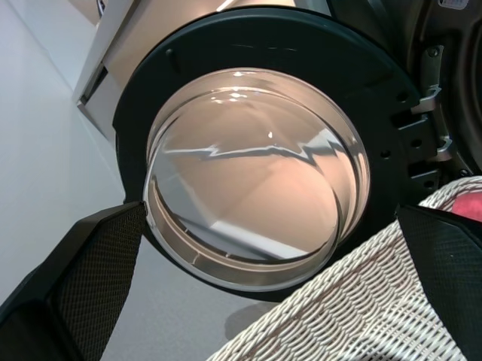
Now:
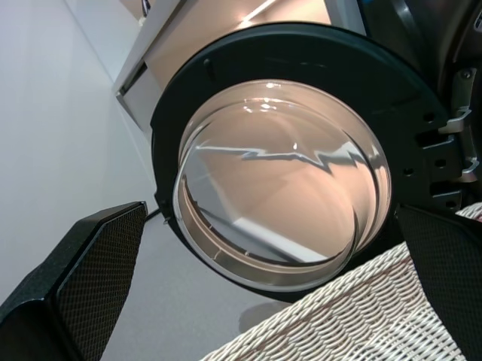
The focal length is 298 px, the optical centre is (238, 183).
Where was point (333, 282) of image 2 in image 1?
[321, 274]
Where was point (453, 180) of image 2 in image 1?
[429, 159]
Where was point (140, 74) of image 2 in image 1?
[101, 80]
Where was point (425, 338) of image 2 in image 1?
[419, 322]
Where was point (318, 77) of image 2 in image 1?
[288, 61]
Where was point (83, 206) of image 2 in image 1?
[49, 223]
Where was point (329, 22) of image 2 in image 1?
[294, 7]
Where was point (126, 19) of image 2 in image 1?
[83, 25]
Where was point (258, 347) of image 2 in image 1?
[249, 354]
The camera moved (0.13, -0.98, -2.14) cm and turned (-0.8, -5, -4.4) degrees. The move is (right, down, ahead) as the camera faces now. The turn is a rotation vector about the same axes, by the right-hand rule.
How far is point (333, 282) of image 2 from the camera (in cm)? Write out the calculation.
Match in image 1: (321, 274)
Lens distortion: small
With the camera's turn undone = (321, 274) rotated by (0.8, 5, 4.4) degrees = (342, 279)
Parallax in x = 342 - 333 = 9 px, too small to triangulate
Depth: about 27.5 cm
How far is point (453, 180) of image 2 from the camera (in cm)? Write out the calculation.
Match in image 1: (429, 159)
Lens distortion: small
With the camera's turn undone = (429, 159) rotated by (0.8, 5, 4.4) degrees = (470, 170)
Parallax in x = 470 - 453 = 17 px
Pixels from centre = 470 - 238 = 232 px
Depth = (focal length * move right - pixels from centre * move ahead) / parallax = (298 * 0.13 - 232 * (-2.14)) / 17 = (38.74 - (-496.48)) / 17 = 535.22 / 17 = 31.5 cm
